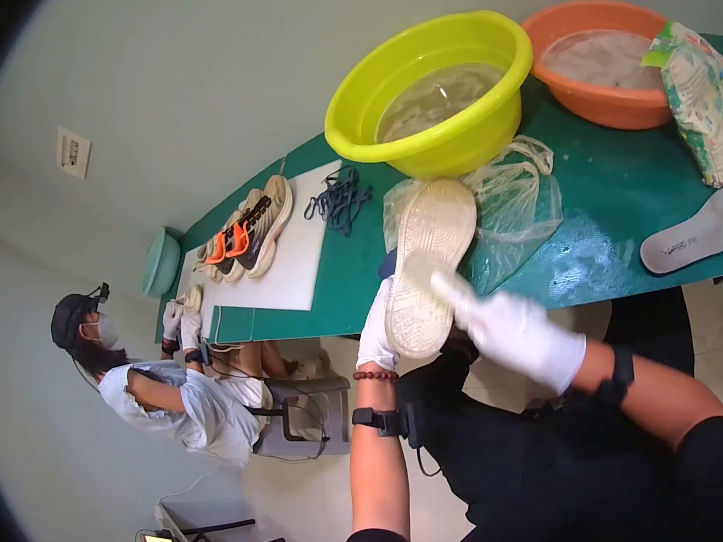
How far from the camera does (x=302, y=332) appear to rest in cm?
64.4

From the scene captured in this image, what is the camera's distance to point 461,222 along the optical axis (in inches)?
16.76

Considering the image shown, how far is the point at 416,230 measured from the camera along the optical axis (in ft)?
1.389

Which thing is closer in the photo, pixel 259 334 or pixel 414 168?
pixel 414 168

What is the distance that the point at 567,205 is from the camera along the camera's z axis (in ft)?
1.226

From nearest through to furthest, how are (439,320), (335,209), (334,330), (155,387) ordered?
(439,320) < (334,330) < (335,209) < (155,387)

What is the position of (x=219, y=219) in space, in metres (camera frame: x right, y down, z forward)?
(-0.597, -0.210, 1.171)

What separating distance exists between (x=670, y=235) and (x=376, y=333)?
1.473 feet

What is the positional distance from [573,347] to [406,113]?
53.3cm

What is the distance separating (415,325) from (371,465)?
0.639ft

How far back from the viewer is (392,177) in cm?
60.4

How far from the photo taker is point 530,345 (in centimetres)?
27.7

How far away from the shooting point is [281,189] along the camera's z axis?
2.533 ft

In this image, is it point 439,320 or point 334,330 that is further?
point 334,330

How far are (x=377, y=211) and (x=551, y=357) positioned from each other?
17.04 inches

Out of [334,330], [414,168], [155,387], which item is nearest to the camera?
[414,168]

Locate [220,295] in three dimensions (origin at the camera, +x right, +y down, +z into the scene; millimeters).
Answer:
(-453, 72, 906)

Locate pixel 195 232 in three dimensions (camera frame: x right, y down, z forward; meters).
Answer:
(-0.763, -0.174, 1.248)

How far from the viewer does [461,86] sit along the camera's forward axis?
517mm

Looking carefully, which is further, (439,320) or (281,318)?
(281,318)

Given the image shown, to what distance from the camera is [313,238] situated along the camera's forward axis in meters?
0.689

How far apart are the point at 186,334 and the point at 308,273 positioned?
1.892 feet

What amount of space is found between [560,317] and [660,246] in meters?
0.716
